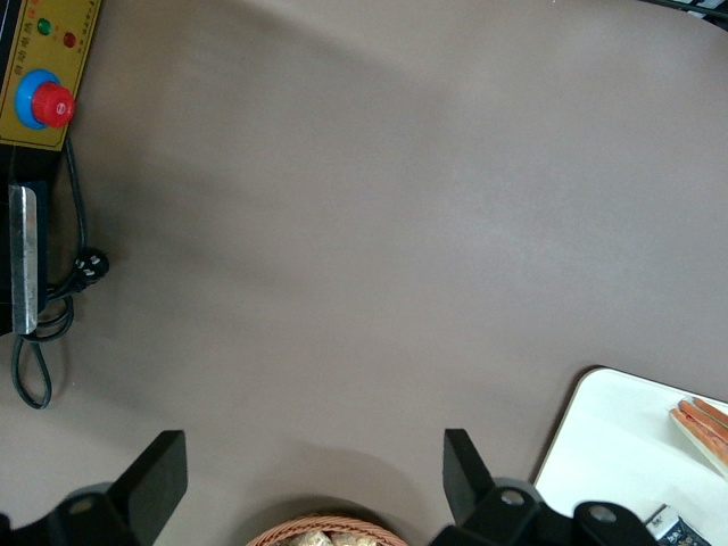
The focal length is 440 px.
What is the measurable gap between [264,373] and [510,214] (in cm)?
35.4

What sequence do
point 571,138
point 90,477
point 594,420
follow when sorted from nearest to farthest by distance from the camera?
point 571,138, point 594,420, point 90,477

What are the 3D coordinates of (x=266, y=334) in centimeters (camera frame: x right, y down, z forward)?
(-12.3, 6.9, 54.2)

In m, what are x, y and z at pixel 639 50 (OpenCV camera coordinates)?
(0.297, -0.249, 0.478)

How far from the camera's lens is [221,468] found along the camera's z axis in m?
0.576

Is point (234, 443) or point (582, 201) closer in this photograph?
point (582, 201)

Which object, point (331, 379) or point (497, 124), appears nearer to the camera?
point (497, 124)

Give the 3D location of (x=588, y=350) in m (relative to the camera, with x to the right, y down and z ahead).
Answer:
(0.268, 0.087, 0.532)

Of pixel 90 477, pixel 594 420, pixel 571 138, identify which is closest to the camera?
pixel 571 138

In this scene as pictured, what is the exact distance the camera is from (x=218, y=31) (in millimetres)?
487

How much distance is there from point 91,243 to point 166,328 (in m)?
0.135

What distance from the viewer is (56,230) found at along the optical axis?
52.8 centimetres

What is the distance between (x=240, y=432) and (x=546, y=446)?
1.282ft

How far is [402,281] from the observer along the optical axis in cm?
52.6

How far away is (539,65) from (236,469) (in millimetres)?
611

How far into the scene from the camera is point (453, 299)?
52.7 cm

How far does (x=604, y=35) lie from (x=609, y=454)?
1.614 feet

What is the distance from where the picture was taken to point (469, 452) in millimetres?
121

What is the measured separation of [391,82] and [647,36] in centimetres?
28.1

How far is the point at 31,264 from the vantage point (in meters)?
0.460

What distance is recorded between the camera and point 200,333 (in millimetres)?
545

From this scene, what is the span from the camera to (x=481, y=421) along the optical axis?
21.75 inches

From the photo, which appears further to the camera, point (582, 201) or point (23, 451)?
point (23, 451)
